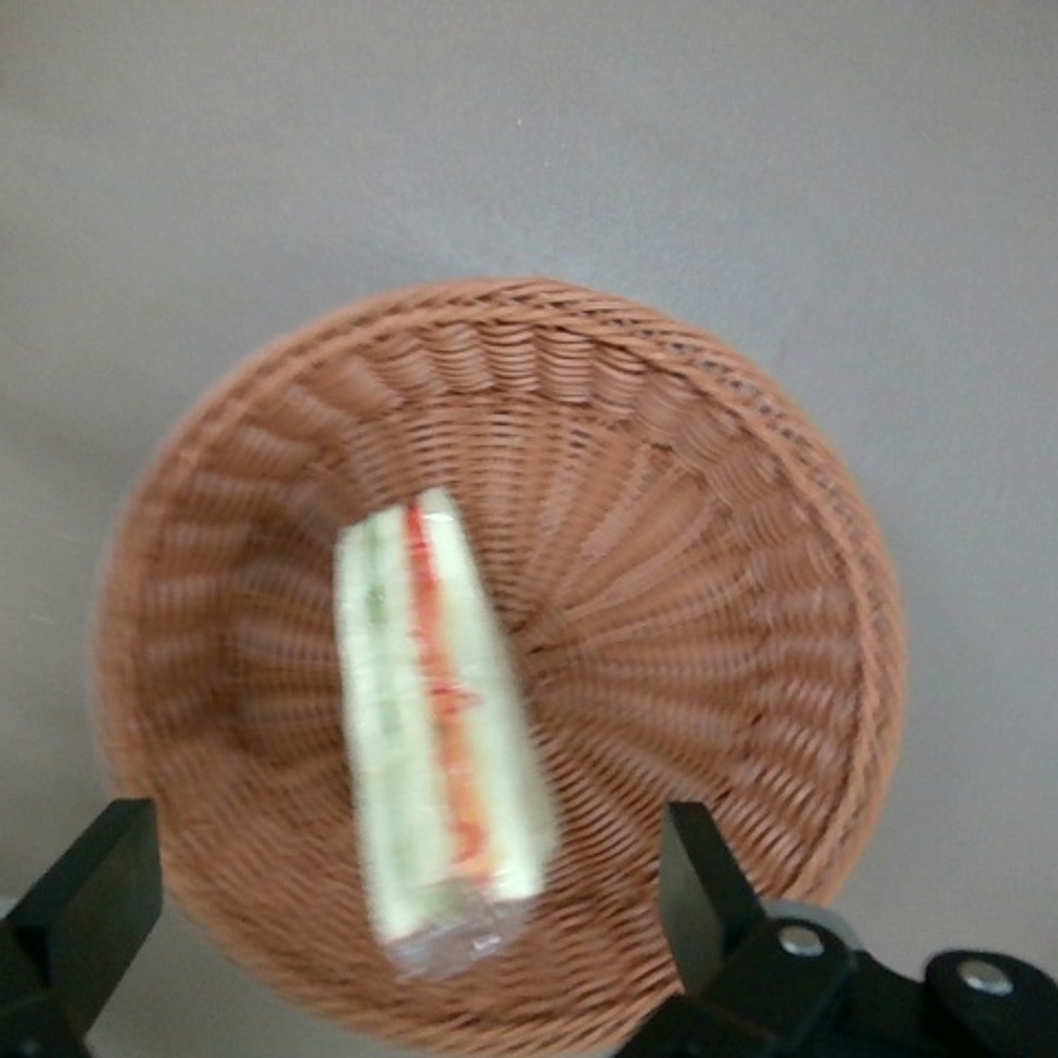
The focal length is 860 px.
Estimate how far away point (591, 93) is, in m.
0.329
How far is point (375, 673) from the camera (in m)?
0.283
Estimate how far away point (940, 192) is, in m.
0.330
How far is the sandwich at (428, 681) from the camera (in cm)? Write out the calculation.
True size ≈ 15.7 cm
Edge pixels: (396, 504), (480, 957)
Size in pixels = √((480 - 396)² + (957 - 504)²) = 461 px
Distance from the camera = focal length · true size / size in pixels = 860 · 15.7 / 461 = 29.3 cm
